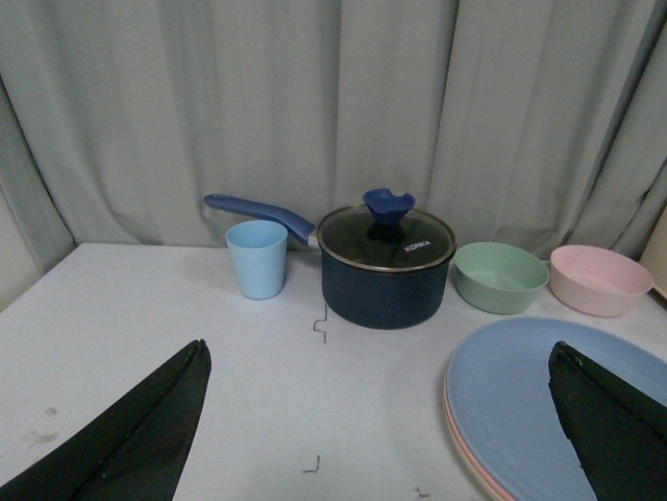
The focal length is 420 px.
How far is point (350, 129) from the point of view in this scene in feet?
1.717

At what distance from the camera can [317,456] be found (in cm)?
35.5

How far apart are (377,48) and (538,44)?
0.580ft

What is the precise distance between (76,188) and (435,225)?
504mm

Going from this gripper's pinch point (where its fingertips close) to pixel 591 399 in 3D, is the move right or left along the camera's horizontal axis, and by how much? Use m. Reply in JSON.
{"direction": "right", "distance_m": 0.044}

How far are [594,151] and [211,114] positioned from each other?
19.30 inches

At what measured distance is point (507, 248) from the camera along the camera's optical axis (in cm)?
58.9

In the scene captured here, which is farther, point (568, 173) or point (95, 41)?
point (568, 173)

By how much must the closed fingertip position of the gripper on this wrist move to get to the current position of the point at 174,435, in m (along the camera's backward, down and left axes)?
(0.018, 0.015, 0.041)

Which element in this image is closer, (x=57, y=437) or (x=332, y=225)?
(x=57, y=437)

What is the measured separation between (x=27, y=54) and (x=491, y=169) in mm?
580

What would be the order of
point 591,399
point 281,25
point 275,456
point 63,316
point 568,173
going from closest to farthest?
point 591,399
point 275,456
point 281,25
point 63,316
point 568,173

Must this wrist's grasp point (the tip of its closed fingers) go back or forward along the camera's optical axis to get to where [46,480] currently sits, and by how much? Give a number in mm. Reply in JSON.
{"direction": "back", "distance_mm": 42}

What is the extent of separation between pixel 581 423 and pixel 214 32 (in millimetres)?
511

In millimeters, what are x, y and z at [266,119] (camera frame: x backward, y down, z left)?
(-521, -172, 84)

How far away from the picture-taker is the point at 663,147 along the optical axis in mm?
512

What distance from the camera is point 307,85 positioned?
500mm

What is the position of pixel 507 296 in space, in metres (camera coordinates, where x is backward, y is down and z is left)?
(-0.507, 0.049, -0.212)

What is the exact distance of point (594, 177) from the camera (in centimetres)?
56.2

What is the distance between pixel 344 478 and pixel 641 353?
1.095 ft

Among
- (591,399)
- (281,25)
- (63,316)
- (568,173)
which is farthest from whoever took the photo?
(568,173)

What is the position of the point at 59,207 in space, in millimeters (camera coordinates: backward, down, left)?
(-613, -74, 406)

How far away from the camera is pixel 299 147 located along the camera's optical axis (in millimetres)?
545

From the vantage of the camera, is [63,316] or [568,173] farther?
[568,173]

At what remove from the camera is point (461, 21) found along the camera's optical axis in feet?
1.454

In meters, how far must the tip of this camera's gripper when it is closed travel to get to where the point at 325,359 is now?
0.366

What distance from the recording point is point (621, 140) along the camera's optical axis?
0.521m
